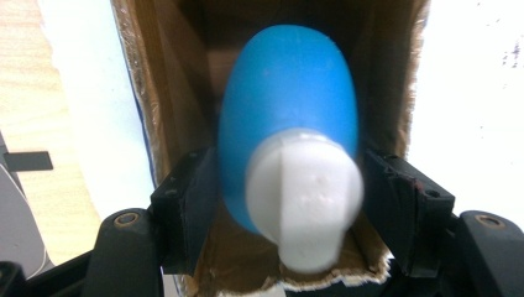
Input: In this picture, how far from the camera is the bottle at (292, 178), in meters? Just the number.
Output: 0.057
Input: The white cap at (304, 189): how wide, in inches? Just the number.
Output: 1.0
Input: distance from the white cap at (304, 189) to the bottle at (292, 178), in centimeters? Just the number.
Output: 0.3
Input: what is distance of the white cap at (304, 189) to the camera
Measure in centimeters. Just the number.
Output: 5.7
